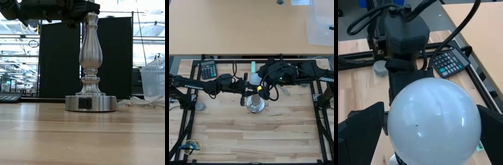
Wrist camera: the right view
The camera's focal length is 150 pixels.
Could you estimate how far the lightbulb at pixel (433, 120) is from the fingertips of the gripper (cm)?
around 2.5 centimeters
